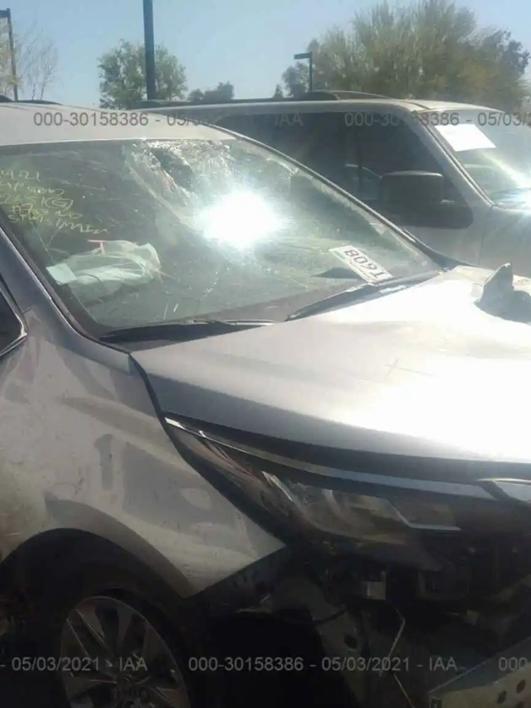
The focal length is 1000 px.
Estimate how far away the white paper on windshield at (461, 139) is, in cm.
604.7
